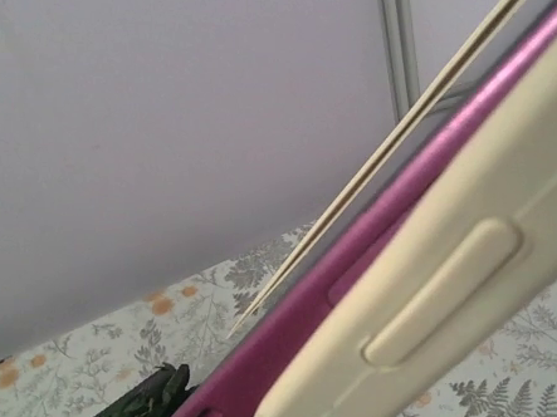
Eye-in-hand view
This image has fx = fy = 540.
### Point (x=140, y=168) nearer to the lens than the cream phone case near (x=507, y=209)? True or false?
false

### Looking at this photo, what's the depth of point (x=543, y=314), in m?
roughly 0.531m

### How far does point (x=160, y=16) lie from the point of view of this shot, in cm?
roughly 62.0cm

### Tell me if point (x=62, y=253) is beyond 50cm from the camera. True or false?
true

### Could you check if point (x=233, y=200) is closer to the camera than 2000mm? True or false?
true

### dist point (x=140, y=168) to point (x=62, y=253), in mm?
roughly 154mm

